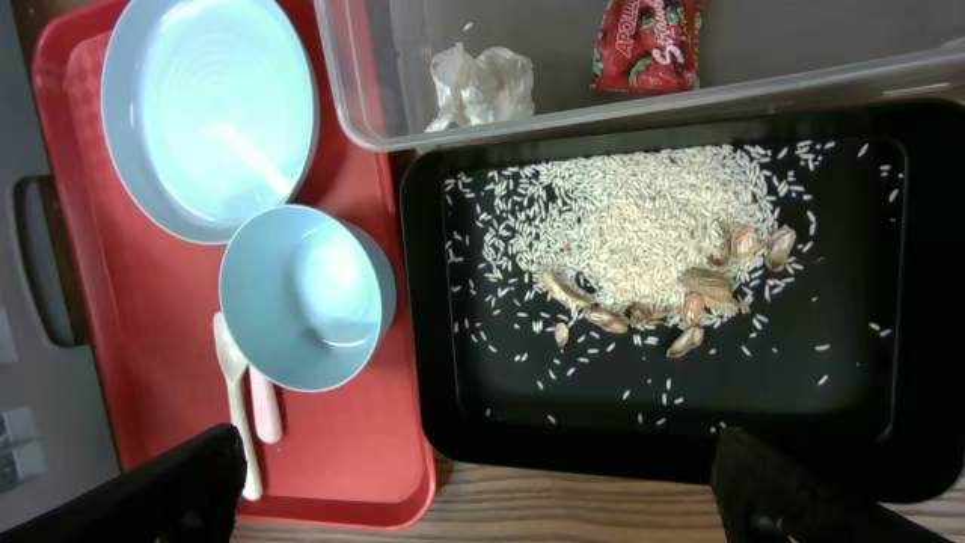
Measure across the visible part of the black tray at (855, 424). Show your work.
Actual size ≈ 26.9 cm
Opposite edges: (412, 300), (940, 300)
Apparent size = 940 - 412 = 528 px
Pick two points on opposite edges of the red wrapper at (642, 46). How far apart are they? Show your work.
Actual size ≈ 5.0 cm
Opposite edges: (597, 46), (697, 46)
Apparent size = 697 - 597 = 100 px
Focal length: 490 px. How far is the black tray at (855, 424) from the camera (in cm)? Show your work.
Distance = focal length × actual size / apparent size = 490 × 26.9 / 528 = 25.0 cm
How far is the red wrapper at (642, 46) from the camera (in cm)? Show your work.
Distance = focal length × actual size / apparent size = 490 × 5.0 / 100 = 24.5 cm
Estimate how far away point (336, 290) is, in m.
0.346
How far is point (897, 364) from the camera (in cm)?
25.3
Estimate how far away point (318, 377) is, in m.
0.321
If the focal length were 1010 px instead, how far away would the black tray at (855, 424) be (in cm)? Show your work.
Distance = focal length × actual size / apparent size = 1010 × 26.9 / 528 = 51.5 cm
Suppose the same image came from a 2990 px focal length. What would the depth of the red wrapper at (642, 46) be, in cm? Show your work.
Distance = focal length × actual size / apparent size = 2990 × 5.0 / 100 = 149.5 cm
